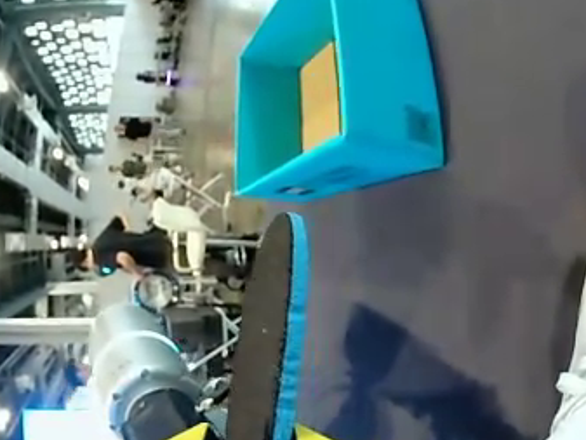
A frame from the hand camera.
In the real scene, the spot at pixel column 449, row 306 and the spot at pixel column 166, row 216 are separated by 107.4 inches, point to point.
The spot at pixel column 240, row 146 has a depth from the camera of 26.8 inches.
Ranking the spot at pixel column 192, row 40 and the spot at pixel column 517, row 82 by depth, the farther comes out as the spot at pixel column 192, row 40.
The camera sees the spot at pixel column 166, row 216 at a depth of 111.3 inches.
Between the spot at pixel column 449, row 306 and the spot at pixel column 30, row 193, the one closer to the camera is the spot at pixel column 449, row 306.
